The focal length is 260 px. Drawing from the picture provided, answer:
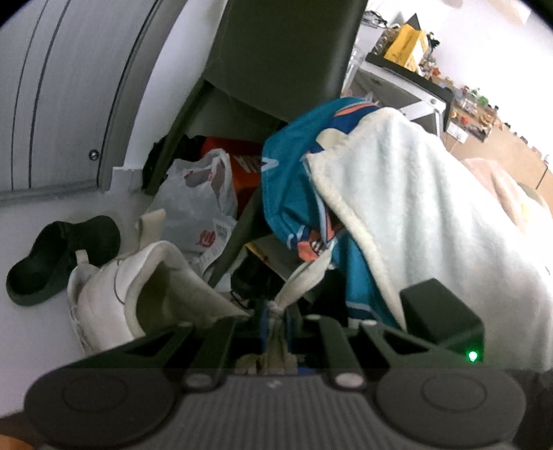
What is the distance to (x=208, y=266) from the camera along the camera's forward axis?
0.545m

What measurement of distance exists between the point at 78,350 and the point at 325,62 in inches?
23.82

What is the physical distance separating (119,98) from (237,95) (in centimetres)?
30.1

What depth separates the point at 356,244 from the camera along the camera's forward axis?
0.879 ft

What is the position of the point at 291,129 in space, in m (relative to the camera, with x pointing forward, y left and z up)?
(0.353, -0.024, 0.168)

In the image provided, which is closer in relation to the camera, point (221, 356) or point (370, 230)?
point (221, 356)

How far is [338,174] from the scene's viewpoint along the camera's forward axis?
0.280 meters

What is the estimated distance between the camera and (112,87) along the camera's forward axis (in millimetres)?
431

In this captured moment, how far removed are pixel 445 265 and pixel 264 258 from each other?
0.379 metres

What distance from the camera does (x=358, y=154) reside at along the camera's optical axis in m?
0.272

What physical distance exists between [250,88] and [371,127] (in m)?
0.297

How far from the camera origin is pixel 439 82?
47.24 inches

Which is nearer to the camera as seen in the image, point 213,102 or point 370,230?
point 370,230

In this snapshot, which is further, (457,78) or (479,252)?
(457,78)

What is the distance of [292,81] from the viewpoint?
37.9 cm

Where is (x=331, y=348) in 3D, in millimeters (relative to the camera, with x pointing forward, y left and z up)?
(76, -18, -34)

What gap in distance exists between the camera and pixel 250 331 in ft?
0.312

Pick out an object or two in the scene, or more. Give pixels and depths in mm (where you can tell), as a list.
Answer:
- black slipper [52,256]
- cloth-draped chair [397,194]: 253 mm
- knotted beige laces [301,277]
- plastic bag [197,208]: 489 mm
